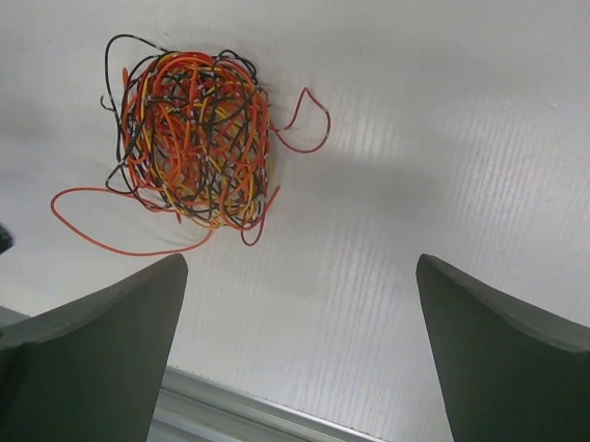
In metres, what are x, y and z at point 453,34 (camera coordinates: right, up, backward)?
(0.088, 0.103, -0.223)

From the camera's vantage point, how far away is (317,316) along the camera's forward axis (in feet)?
0.903

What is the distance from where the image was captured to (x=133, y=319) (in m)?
0.109

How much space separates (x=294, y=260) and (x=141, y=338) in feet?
0.527

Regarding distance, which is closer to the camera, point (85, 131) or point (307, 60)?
point (307, 60)

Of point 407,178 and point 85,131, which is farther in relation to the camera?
point 85,131

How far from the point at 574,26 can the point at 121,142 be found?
0.277 meters

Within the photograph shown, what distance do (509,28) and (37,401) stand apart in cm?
25.4

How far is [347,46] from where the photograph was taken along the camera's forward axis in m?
0.237

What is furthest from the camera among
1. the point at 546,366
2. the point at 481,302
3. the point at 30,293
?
the point at 30,293

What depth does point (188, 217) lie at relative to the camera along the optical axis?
0.262 m

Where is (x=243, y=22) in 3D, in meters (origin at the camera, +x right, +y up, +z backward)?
(-0.031, 0.121, -0.248)

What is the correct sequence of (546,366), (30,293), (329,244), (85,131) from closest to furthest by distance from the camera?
(546,366) < (329,244) < (85,131) < (30,293)

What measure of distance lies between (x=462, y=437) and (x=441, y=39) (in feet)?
0.655

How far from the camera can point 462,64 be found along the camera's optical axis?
0.225 meters

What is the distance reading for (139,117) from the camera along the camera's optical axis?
245 mm

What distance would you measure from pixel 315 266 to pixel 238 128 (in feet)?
0.326

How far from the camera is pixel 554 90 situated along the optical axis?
217 mm

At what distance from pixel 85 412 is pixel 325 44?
219mm

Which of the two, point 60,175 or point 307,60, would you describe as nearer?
point 307,60

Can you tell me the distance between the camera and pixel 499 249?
0.239m

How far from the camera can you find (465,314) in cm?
10.8

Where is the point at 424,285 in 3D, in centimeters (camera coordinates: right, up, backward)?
(4.6, -2.3, -14.5)
